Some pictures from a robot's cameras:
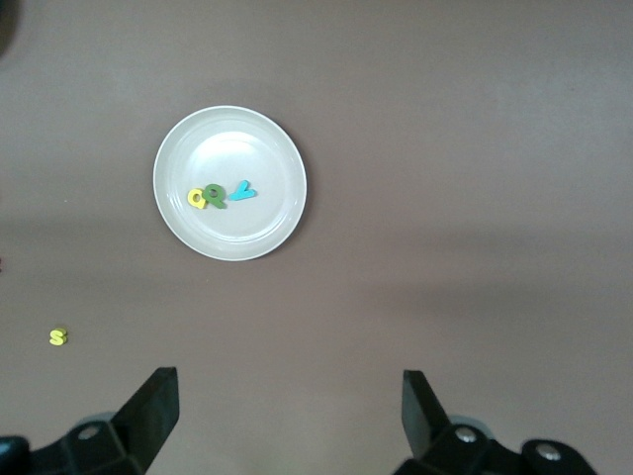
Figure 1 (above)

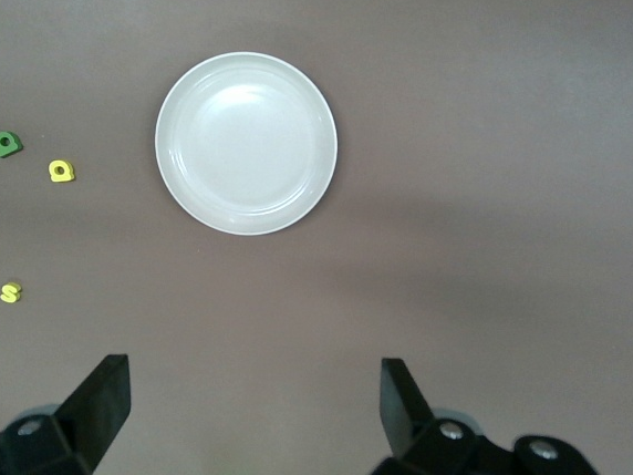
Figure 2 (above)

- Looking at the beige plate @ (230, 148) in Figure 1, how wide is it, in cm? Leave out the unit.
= 20.0
